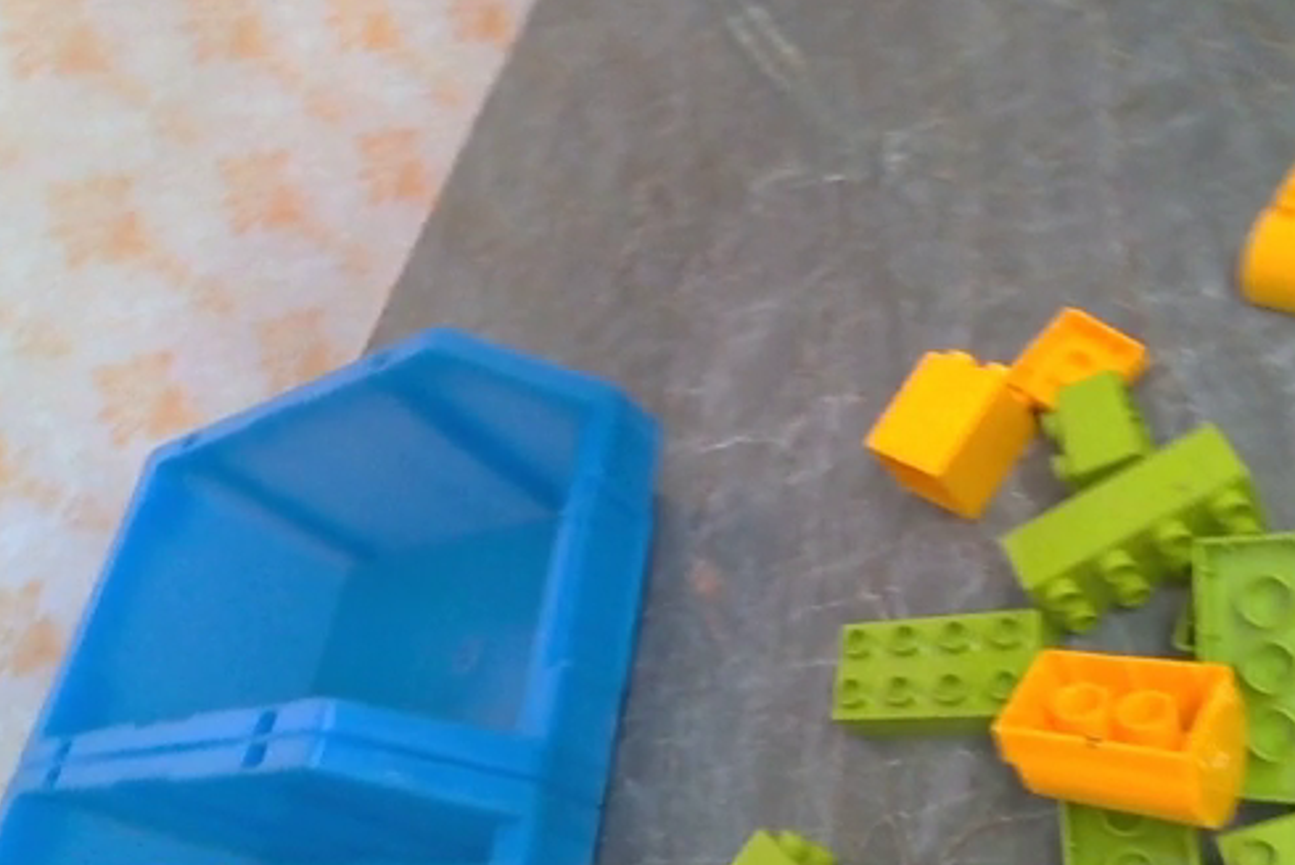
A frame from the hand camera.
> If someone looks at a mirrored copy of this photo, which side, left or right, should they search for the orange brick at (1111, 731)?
Left
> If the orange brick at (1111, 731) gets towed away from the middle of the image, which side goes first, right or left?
Right
